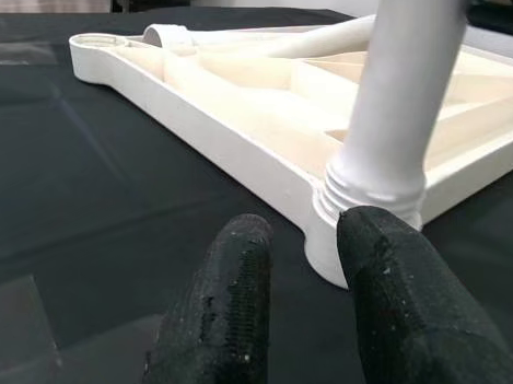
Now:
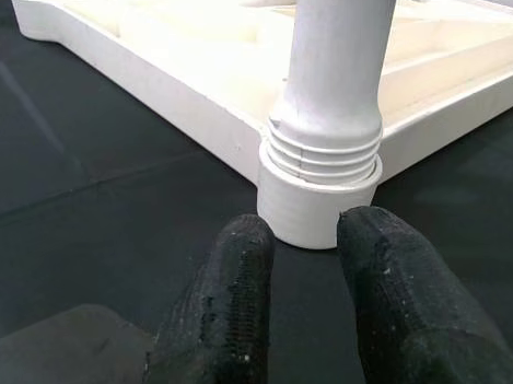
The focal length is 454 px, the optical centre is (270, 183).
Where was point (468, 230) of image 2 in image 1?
[488, 276]
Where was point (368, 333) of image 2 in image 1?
on the gripper
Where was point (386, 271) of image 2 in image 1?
on the gripper
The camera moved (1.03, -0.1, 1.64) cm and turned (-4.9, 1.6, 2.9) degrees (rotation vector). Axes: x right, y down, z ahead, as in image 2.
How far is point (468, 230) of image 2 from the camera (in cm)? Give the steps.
Same point in image 1: (488, 276)
Lens distortion: small
Without the rotation = (488, 276) rotated by (4.9, -1.6, -2.9) degrees = (473, 225)
Disparity in x = 473 − 468 = 5 px, too small to triangulate
Estimated depth ≈ 24.7 cm
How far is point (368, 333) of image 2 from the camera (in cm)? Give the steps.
Same point in image 1: it moves with the camera, so can't triangulate
Estimated depth ≈ 7.3 cm
